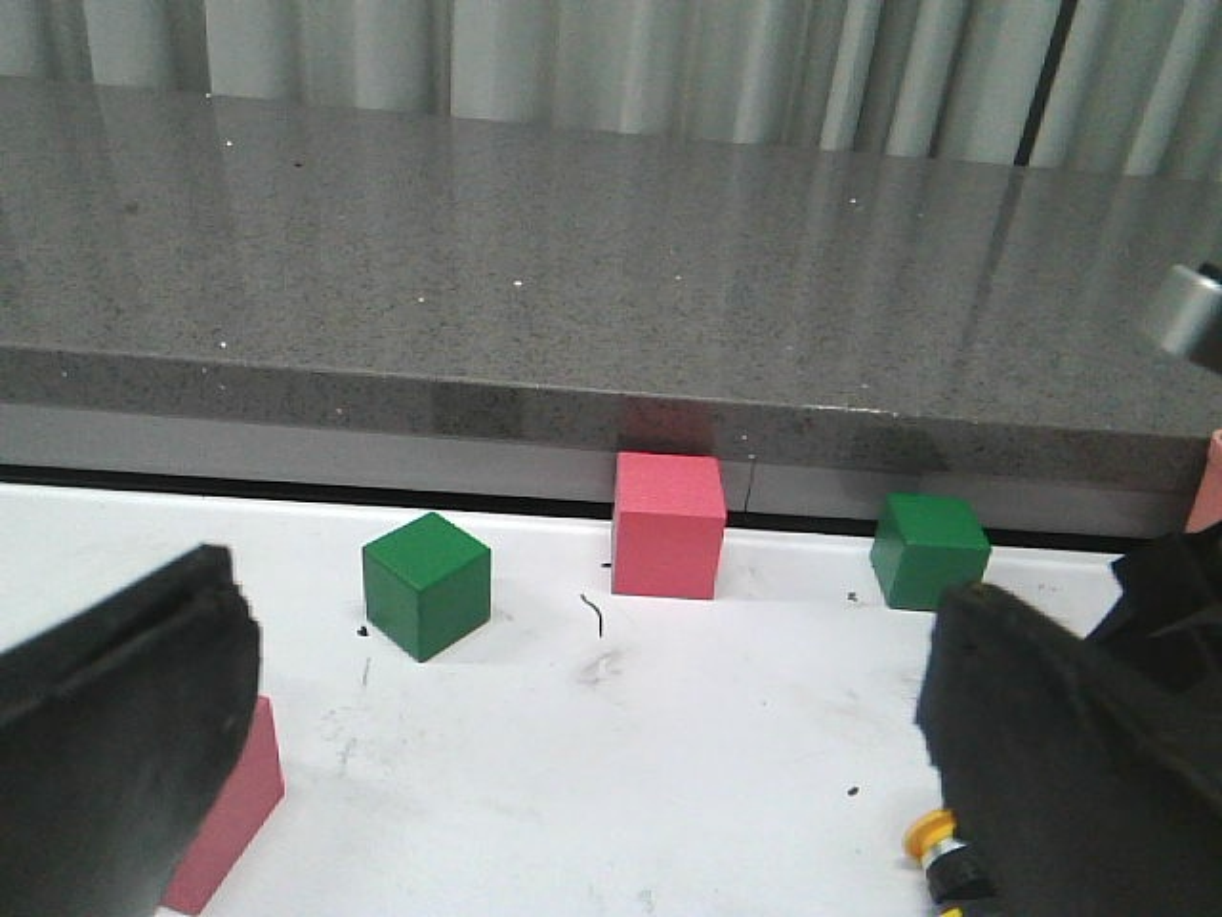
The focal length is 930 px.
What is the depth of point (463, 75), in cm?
108.6
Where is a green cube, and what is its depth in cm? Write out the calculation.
Location: (426, 572)
Opposite edges: (367, 616), (490, 554)
Size in the image = √((490 - 367)² + (616 - 554)²) = 138 px
Physical size ≈ 7.4 cm
Depth = focal length × physical size / size in the image = 930 × 7.4 / 138 = 49.9 cm
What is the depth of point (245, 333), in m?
0.573
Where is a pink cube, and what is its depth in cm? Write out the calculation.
Location: (669, 495)
Opposite edges: (665, 595), (672, 455)
Size in the image = √((672 - 665)² + (595 - 455)²) = 140 px
Physical size ≈ 8.0 cm
Depth = focal length × physical size / size in the image = 930 × 8.0 / 140 = 53.1 cm
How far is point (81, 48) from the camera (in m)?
1.089
